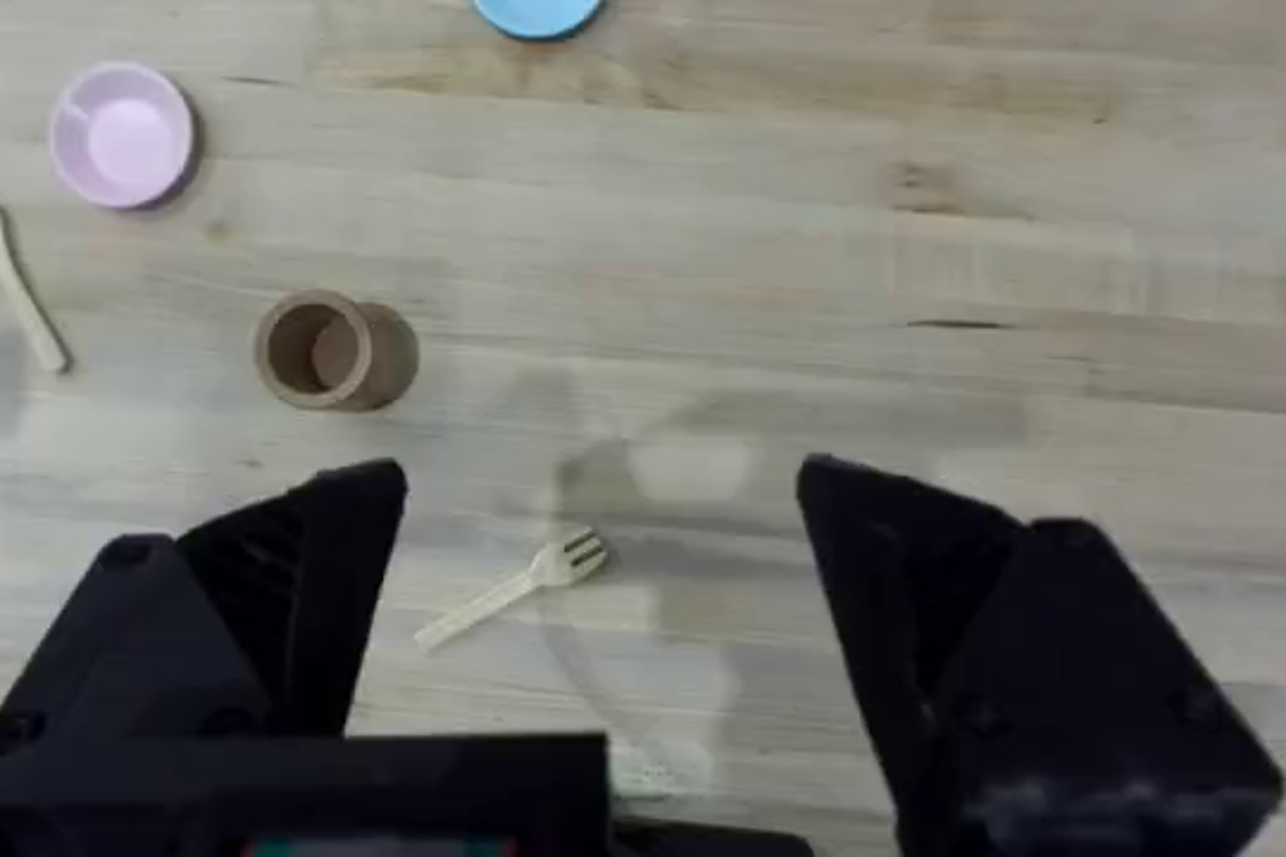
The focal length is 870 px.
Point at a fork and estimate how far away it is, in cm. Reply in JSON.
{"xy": [575, 555], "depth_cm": 46.2}
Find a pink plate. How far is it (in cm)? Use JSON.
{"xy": [120, 129], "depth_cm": 47.8}
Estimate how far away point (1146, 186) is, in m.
0.460
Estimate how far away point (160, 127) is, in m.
0.477
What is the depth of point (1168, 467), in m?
0.456
